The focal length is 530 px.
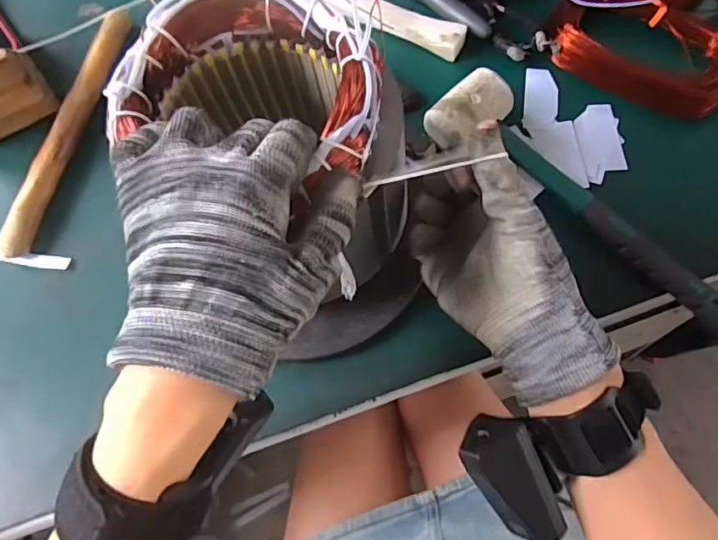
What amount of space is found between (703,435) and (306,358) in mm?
927

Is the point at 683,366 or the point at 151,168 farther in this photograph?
the point at 683,366

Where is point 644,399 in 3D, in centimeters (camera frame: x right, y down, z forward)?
(15.1, 6.8, 26.6)

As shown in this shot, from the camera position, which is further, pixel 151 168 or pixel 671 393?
pixel 671 393

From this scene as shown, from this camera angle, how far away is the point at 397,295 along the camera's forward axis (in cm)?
39.9

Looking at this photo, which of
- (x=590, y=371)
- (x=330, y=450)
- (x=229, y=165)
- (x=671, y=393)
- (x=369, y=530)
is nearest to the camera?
(x=229, y=165)

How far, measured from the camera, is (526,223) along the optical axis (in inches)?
10.43

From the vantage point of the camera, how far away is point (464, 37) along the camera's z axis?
1.577ft

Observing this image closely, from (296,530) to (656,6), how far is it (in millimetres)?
611

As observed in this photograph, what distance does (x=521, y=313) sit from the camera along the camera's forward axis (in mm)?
270

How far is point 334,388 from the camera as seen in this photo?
39.6cm

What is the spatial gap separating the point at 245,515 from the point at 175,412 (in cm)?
91.7

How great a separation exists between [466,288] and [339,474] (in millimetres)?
330

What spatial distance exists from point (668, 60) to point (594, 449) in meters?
0.40

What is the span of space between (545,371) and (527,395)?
0.059 feet

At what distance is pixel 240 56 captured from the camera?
0.33 m

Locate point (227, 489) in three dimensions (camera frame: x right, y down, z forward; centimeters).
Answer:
(-22.6, 39.6, 105.5)

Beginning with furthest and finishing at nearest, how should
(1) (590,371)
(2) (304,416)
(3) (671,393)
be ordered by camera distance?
(3) (671,393) > (2) (304,416) > (1) (590,371)

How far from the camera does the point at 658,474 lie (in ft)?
0.87

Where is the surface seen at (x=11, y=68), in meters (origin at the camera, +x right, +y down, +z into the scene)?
(-0.266, -0.160, 0.458)

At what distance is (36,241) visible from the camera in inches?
17.88

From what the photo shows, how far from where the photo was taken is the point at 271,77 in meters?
0.35

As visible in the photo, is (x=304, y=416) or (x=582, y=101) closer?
(x=304, y=416)
